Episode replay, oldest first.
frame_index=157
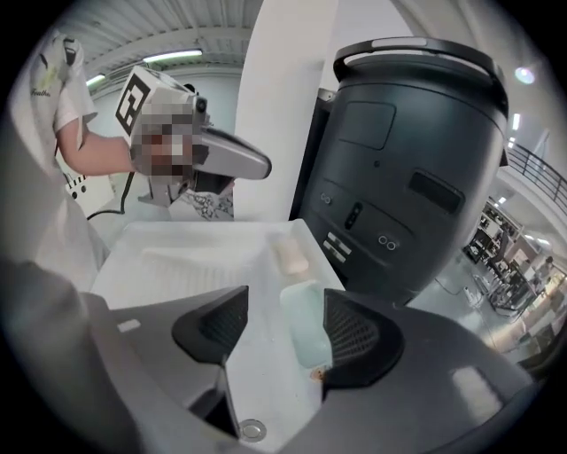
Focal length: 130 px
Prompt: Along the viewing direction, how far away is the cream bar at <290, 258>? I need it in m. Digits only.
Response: 0.254

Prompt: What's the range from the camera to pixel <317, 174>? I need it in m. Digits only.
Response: 0.464

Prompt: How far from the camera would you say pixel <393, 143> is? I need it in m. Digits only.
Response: 0.229

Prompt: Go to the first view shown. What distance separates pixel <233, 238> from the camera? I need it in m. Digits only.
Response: 0.291

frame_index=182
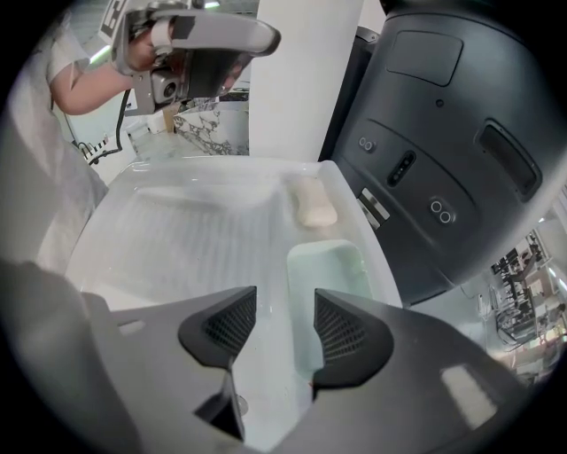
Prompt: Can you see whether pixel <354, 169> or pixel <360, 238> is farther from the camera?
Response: pixel <354, 169>

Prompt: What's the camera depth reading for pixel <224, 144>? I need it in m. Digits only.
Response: 0.616

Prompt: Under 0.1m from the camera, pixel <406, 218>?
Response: no

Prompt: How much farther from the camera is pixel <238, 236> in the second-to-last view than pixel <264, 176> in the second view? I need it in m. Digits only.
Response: 0.067

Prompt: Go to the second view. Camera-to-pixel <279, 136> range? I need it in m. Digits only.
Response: 0.367

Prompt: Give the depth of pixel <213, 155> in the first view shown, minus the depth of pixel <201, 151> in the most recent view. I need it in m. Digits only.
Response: -0.521

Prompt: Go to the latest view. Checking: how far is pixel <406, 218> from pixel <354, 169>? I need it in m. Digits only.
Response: 0.194

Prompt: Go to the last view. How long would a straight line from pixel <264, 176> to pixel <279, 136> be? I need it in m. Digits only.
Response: 0.229

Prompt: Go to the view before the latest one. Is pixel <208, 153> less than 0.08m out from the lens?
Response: no

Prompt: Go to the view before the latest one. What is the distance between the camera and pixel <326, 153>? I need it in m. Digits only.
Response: 0.411

